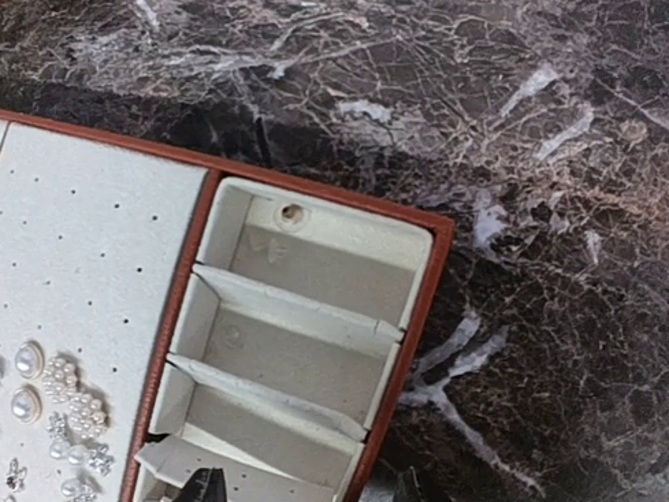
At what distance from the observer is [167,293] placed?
0.11m

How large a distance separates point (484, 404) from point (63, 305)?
0.404 feet

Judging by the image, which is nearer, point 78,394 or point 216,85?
point 78,394

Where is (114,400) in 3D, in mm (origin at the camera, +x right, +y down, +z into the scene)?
(-61, 42, 116)

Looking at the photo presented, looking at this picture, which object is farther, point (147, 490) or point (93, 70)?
point (93, 70)

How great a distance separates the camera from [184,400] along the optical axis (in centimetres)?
12.5

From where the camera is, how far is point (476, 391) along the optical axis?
0.12 metres

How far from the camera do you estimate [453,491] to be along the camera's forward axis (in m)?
0.12

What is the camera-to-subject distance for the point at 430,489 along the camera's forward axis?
8.1 centimetres

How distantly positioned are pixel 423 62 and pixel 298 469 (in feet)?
0.41

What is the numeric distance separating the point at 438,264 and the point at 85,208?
9.9 centimetres

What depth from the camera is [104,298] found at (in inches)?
4.67

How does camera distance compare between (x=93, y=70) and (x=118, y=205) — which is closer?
(x=118, y=205)

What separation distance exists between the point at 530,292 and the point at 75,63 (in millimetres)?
182

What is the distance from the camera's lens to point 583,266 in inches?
4.53

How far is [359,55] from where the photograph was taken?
0.437 ft

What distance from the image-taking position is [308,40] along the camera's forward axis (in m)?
0.14

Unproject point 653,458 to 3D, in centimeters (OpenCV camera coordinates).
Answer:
(9.3, 5.9, 10.5)

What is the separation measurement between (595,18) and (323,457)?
15.5 centimetres

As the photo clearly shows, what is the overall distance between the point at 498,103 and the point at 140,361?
12.1 centimetres

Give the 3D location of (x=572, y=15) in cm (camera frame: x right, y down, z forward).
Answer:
(7.4, -7.2, 12.0)
